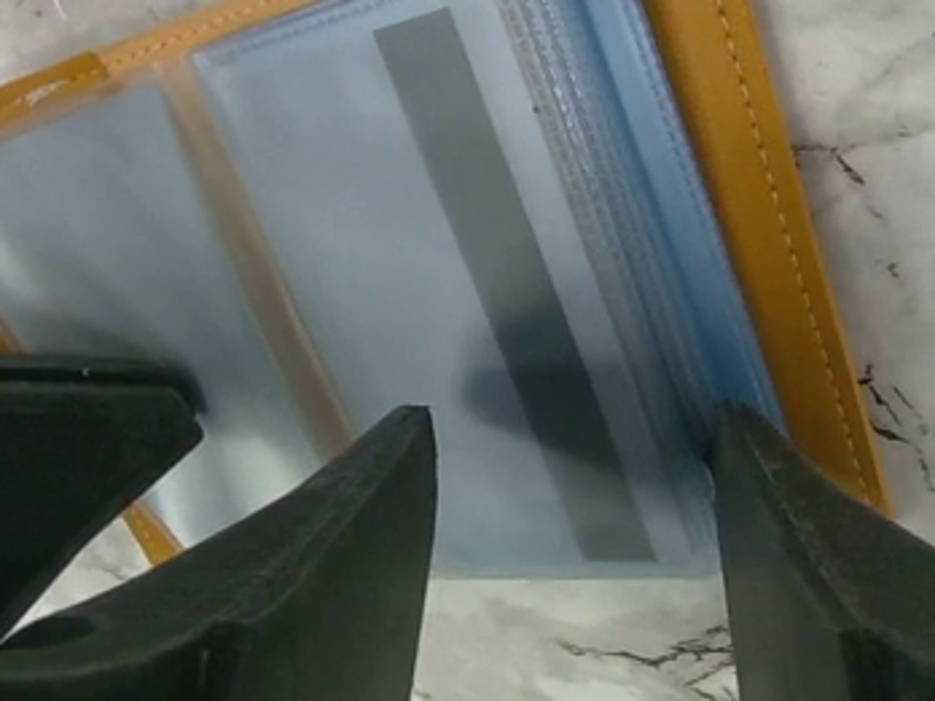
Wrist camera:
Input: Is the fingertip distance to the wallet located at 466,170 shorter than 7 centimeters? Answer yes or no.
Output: yes
